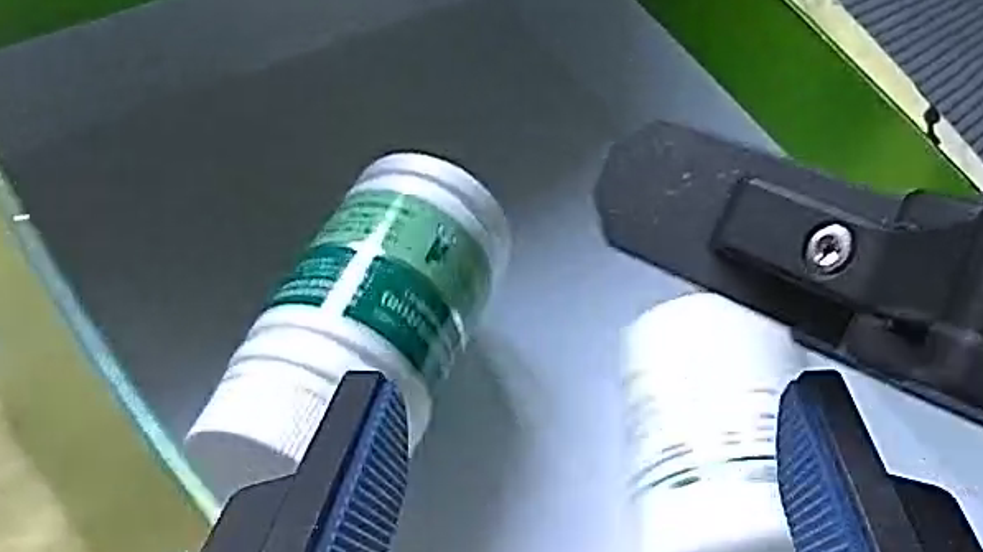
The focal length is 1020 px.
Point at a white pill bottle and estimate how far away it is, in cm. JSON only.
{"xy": [394, 284], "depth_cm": 17.5}
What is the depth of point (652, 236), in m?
0.111
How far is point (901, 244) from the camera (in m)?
0.096
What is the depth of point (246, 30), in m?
0.239
